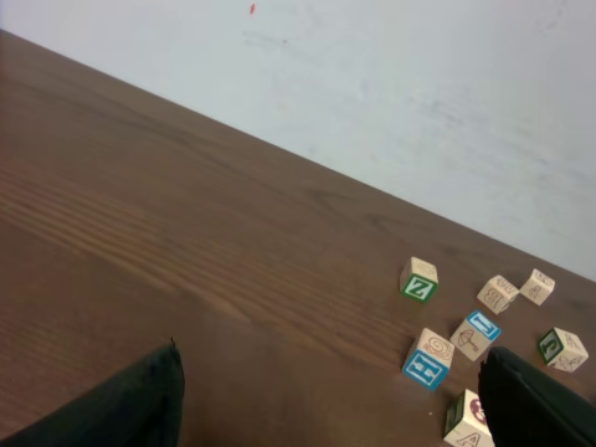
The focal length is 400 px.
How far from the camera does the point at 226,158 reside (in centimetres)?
53.4

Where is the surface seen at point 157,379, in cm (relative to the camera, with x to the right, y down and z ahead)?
(-2.8, 3.2, 8.4)

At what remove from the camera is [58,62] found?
1.973ft

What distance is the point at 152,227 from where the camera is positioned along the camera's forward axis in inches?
14.85

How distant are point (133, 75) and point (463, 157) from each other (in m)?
0.50

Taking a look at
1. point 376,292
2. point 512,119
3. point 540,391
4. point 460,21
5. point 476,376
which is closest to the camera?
point 540,391

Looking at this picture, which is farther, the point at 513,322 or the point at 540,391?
the point at 513,322

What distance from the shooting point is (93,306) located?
0.954 ft

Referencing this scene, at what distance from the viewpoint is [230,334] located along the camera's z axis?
30.7 cm

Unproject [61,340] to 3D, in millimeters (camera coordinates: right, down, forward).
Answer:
(-147, 73, 263)

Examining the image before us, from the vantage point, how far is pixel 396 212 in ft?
1.87

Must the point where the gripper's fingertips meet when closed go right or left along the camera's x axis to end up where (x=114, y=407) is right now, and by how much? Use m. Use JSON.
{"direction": "left", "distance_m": 0.038}

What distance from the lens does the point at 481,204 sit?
1.934 feet

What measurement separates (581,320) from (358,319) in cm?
34.5

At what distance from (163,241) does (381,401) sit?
0.744ft

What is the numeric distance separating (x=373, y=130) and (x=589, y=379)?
0.40 m

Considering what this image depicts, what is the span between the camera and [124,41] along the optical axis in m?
0.60

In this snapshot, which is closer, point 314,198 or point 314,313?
point 314,313

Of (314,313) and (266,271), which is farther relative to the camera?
(266,271)

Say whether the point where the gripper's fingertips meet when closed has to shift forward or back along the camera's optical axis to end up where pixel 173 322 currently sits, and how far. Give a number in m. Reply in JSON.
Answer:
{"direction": "forward", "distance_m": 0.205}

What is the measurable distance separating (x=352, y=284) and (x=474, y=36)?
0.36 metres

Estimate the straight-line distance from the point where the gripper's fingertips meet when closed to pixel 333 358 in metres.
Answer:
0.24

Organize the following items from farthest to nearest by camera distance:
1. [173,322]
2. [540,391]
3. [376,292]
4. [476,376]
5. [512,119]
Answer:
[512,119]
[376,292]
[476,376]
[173,322]
[540,391]

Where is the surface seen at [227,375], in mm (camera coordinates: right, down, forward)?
(-47, 103, 278)

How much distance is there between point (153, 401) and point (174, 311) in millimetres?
236

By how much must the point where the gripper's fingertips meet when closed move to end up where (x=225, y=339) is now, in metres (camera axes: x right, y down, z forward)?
(-0.060, 0.052, 0.207)

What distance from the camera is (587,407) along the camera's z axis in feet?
0.20
